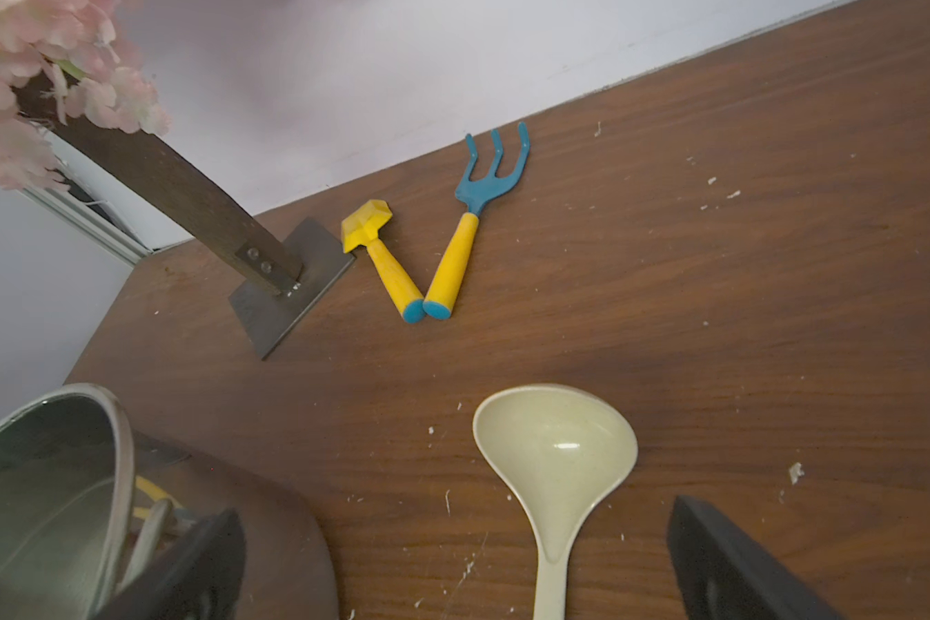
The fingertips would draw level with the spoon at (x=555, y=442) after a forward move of 14.7 cm.
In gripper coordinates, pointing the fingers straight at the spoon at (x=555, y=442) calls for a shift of 7.2 cm to the right and 12.6 cm down.
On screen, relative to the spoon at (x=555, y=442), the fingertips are lower.
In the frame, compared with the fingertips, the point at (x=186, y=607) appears lower.
